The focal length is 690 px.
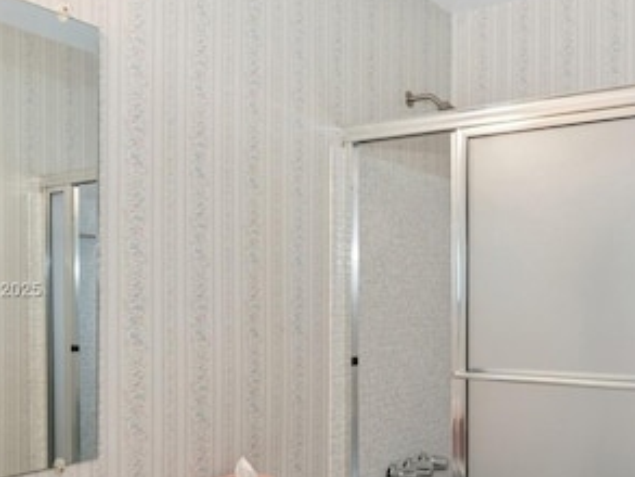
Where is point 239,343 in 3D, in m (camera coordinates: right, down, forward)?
(-0.20, 0.29, 1.91)

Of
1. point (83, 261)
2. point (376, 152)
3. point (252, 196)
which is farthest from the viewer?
point (376, 152)

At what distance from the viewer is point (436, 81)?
9.23 feet

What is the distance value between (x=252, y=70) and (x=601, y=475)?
4.70 ft

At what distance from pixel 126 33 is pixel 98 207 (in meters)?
0.41

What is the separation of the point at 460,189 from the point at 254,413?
856 millimetres

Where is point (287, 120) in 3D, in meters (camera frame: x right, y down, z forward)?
(-0.07, -0.34, 2.09)

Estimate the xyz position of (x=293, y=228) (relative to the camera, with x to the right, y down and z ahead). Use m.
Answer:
(-0.06, -0.02, 2.09)

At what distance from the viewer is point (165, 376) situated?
1.73m

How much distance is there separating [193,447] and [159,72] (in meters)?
0.91

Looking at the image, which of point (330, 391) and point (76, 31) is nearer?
point (76, 31)

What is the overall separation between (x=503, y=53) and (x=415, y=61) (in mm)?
390

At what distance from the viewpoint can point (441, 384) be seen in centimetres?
259

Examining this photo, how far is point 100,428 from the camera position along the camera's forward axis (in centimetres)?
160

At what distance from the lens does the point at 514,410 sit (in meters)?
1.83

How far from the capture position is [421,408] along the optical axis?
251 cm

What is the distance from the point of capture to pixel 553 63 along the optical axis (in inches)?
103

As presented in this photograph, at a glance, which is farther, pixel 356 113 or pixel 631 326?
pixel 356 113

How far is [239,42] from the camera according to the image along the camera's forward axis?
6.48ft

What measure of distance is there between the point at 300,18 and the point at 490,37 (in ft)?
3.28

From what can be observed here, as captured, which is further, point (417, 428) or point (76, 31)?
point (417, 428)

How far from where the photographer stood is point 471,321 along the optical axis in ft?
6.39

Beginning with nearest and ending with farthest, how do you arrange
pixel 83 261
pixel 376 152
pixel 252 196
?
pixel 83 261 → pixel 252 196 → pixel 376 152
